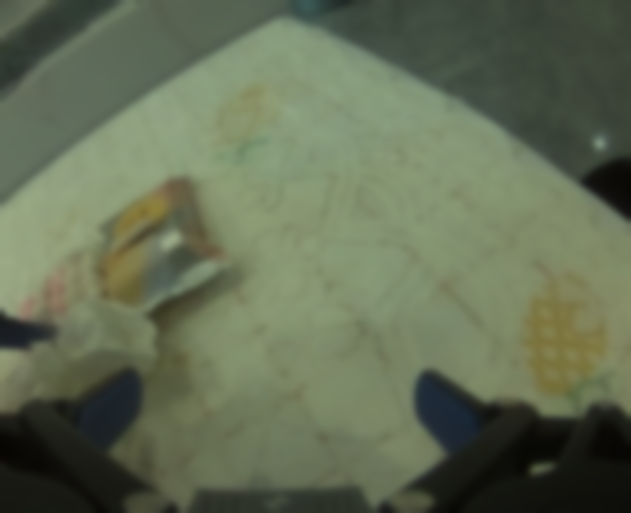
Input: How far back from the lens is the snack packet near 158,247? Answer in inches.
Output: 11 in
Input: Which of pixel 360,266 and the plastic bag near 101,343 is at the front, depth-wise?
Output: The plastic bag near 101,343
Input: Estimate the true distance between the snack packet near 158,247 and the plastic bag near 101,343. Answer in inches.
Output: 3 in
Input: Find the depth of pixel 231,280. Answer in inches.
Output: 12 in
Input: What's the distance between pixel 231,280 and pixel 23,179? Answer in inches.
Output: 64 in
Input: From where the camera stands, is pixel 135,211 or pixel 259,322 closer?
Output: Pixel 259,322
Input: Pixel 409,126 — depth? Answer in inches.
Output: 13 in
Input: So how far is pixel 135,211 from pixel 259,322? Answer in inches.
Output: 6 in
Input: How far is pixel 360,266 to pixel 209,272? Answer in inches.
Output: 4 in
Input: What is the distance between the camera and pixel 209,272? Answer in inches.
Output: 11 in
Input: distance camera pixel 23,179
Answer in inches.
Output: 58 in
